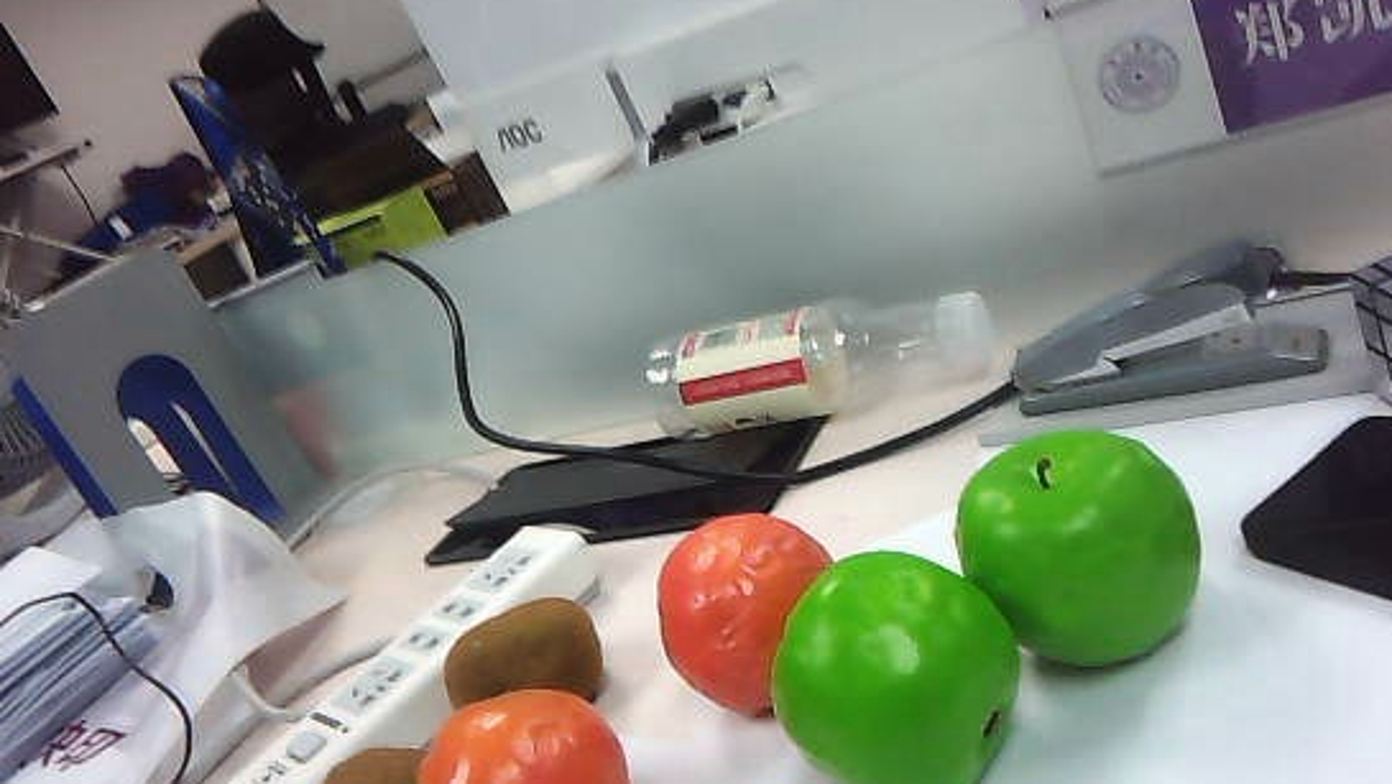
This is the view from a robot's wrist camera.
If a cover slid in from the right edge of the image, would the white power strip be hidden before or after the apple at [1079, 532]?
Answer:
after
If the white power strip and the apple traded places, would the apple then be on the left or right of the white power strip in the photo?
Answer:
left
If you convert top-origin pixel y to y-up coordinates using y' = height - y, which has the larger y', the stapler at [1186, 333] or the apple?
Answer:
the stapler
